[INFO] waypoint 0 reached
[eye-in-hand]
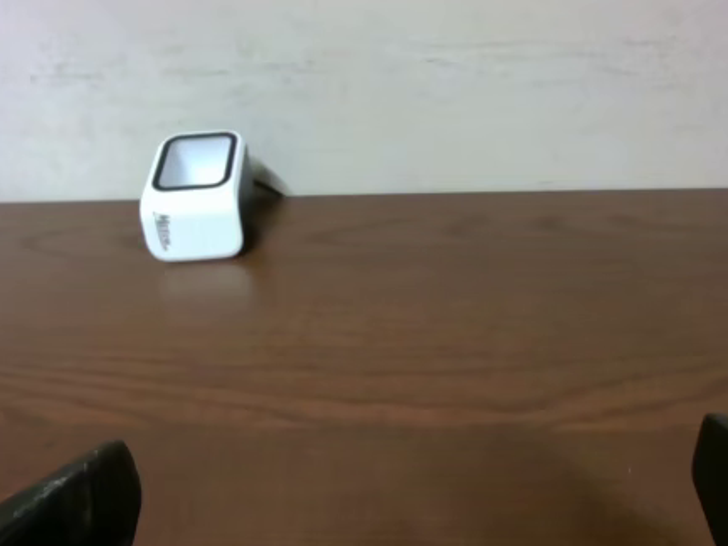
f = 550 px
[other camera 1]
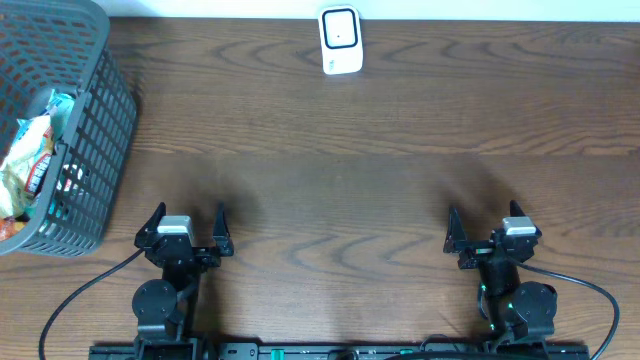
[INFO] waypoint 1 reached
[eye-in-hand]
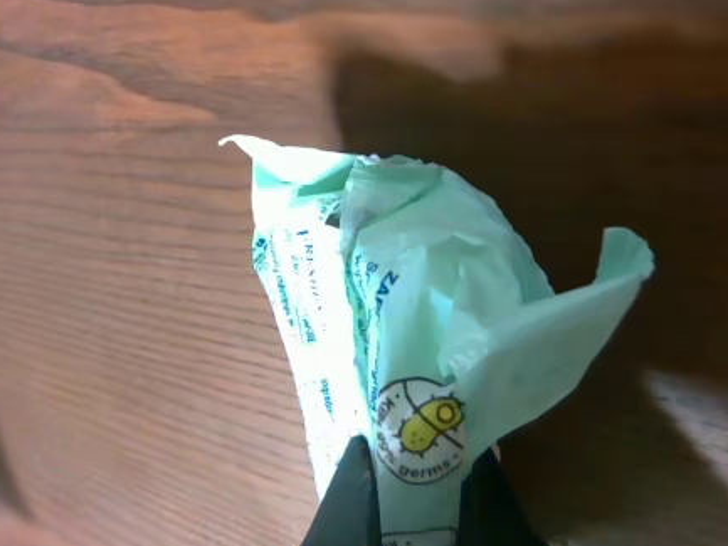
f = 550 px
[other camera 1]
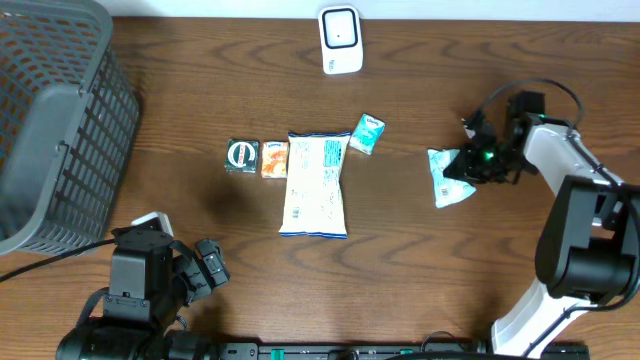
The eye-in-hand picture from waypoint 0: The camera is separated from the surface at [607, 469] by 27.6 centimetres.
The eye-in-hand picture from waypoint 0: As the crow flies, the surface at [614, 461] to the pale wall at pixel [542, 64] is 38.1 centimetres.
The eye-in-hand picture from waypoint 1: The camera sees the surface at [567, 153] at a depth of 8.9 centimetres.
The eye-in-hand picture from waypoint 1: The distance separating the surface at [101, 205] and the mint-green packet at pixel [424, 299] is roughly 12.0 centimetres.
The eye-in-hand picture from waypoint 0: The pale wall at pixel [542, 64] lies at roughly 51.1 centimetres from the camera.
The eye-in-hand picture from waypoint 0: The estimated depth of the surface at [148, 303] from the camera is 45.9 centimetres.
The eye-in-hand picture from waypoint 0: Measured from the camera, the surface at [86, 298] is 47.3 centimetres away.
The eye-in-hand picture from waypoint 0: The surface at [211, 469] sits 30.4 centimetres from the camera.
